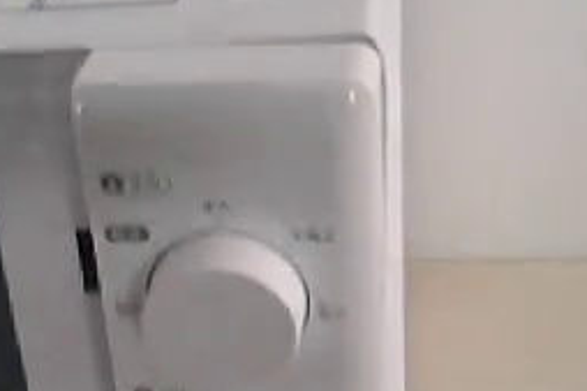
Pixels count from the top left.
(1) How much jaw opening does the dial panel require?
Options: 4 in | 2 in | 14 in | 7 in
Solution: 2 in
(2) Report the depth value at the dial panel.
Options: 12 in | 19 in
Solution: 12 in
